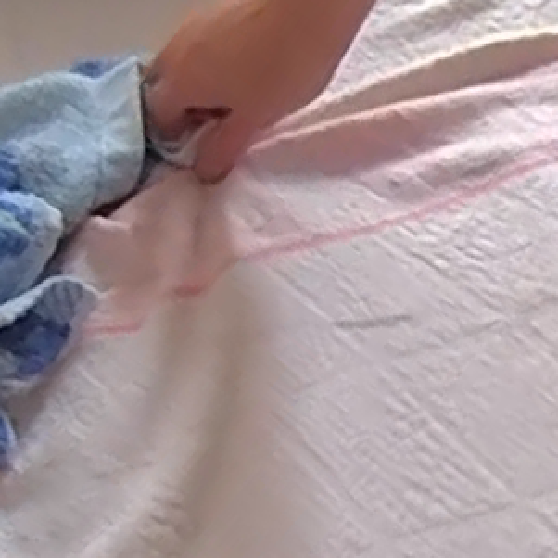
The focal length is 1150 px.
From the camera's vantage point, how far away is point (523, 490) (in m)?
0.450

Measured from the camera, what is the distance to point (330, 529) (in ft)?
1.448

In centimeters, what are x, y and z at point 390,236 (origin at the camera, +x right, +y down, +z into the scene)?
(5.2, -2.0, 54.5)

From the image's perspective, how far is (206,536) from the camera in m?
0.438

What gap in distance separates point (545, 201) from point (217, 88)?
16.0cm

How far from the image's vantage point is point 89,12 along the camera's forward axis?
27.80 inches

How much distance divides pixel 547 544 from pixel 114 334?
201 mm

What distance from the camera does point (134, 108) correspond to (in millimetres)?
557

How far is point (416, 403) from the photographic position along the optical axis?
1.583 feet

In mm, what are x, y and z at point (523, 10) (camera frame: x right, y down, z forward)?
(133, -147, 649)

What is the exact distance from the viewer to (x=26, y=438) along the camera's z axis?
0.467 m

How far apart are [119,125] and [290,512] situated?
214 millimetres

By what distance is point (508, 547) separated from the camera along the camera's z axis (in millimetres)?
435

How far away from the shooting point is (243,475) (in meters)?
0.456

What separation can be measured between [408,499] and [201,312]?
12.7 centimetres

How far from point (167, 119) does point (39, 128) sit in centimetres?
6.4

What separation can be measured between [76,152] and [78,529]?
191 mm

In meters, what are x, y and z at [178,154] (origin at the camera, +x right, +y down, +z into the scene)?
(-0.050, -0.061, 0.567)
